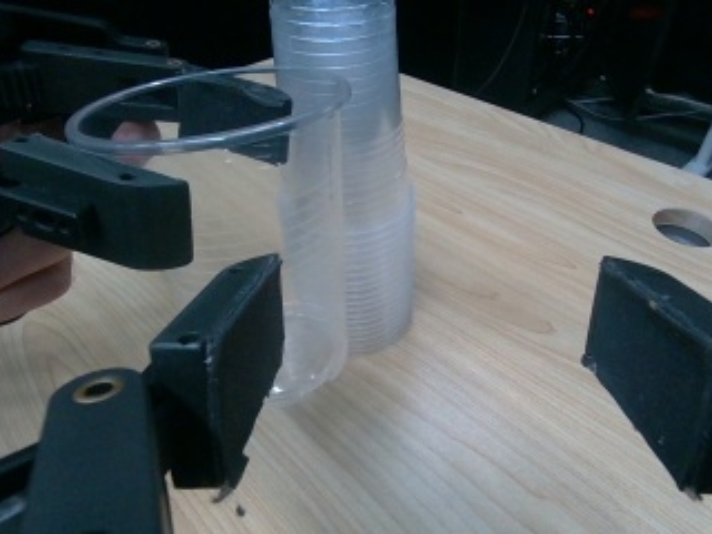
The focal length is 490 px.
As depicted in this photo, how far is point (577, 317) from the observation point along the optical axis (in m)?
0.30

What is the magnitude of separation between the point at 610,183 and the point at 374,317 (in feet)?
0.91

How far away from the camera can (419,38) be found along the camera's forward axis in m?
1.63

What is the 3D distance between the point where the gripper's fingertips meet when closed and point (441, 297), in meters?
0.21

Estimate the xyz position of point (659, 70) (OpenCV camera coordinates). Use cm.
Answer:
(120.2, -78.1, 182.2)

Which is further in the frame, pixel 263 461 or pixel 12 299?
pixel 263 461

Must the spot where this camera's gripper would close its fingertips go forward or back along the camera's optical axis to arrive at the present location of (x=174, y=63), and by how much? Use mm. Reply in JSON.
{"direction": "forward", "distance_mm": 57}

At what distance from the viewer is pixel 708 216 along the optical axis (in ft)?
1.21

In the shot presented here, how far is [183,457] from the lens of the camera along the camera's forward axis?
7.3 centimetres

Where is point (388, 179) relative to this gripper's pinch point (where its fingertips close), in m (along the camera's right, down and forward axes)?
(-0.002, -0.046, 0.108)

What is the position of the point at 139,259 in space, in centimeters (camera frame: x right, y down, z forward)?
(-4.9, -0.2, 11.3)

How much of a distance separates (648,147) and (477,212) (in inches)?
62.19

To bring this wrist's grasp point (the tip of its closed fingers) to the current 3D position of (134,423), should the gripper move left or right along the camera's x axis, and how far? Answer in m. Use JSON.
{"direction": "left", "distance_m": 0.043}

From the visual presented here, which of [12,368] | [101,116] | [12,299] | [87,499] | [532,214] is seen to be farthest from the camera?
[532,214]

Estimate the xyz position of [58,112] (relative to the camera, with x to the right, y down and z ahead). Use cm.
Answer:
(-10.0, -5.2, 16.9)

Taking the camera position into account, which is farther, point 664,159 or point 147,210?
point 664,159

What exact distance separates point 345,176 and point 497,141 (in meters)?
0.31

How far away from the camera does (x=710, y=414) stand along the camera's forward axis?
0.06m

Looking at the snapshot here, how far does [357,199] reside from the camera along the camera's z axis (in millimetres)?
218

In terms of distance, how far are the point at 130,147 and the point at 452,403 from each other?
8.10 inches

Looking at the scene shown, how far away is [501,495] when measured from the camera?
22.2 cm

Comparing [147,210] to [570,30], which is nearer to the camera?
[147,210]

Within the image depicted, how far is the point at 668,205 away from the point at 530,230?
0.410 ft

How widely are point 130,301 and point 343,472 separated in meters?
0.19

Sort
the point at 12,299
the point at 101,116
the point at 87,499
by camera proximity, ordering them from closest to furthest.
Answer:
the point at 87,499, the point at 101,116, the point at 12,299

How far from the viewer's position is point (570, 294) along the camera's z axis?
314 millimetres

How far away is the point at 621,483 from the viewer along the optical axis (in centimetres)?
22.1
